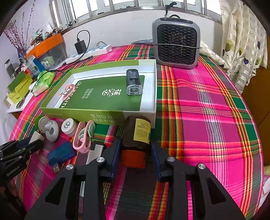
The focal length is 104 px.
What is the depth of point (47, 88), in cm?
28.2
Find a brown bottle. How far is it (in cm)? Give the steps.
Position in the image: (136, 135)
Endpoints: (122, 140), (149, 142)
Size in the image = sqrt((149 - 122)^2 + (142 - 140)^2) = 27 px
Actual size ≈ 2.8 cm
Distance = focal length * actual size / size in the image = 104 * 2.8 / 27 = 10.8 cm
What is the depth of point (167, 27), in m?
0.159
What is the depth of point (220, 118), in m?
0.129
